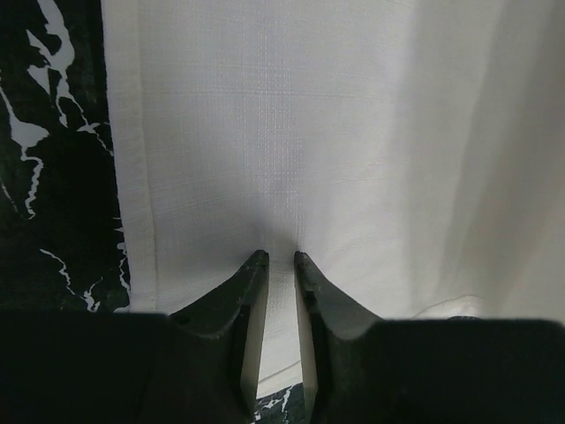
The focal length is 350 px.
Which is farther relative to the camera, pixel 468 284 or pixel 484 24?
pixel 468 284

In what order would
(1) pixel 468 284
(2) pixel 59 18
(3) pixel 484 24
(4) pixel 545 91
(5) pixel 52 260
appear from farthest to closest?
(1) pixel 468 284, (4) pixel 545 91, (3) pixel 484 24, (5) pixel 52 260, (2) pixel 59 18

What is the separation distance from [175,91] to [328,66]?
0.061 meters

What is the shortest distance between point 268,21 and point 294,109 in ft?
0.103

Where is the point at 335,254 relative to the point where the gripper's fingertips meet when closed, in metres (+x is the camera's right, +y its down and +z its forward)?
(0.029, 0.001, 0.028)

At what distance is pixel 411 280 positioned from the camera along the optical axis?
0.744 ft

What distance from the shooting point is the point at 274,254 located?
0.155m

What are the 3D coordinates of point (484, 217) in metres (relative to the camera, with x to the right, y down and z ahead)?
(0.143, 0.002, 0.243)

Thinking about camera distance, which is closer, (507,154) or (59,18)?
(59,18)

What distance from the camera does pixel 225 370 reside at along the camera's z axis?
6.4 centimetres

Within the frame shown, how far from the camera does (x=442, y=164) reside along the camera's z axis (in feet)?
0.653

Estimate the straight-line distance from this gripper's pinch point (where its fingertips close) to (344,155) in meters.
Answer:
0.055

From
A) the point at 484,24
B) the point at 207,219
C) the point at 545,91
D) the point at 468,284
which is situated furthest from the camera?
the point at 468,284

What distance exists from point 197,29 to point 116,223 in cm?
6.7

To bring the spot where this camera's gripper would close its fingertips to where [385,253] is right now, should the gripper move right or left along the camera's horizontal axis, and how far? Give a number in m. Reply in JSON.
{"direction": "right", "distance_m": 0.061}

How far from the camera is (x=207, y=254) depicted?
13.5 centimetres

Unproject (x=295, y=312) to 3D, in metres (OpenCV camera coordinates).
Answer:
(0.006, 0.050, 0.178)

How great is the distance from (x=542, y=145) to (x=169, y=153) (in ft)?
0.802

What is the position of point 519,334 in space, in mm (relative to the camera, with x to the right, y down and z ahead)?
(23, 12, 33)

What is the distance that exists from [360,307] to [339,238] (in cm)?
8.8

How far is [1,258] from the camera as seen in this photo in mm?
99

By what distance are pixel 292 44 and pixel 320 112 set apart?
0.029 meters

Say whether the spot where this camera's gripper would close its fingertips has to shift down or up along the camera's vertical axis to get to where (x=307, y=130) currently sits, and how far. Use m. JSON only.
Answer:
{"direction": "up", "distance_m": 0.054}

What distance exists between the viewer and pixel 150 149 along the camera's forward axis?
110 mm

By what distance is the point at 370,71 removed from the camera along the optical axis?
5.74 inches

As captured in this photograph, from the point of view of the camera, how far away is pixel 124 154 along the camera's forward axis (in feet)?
0.349

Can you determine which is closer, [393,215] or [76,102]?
[76,102]
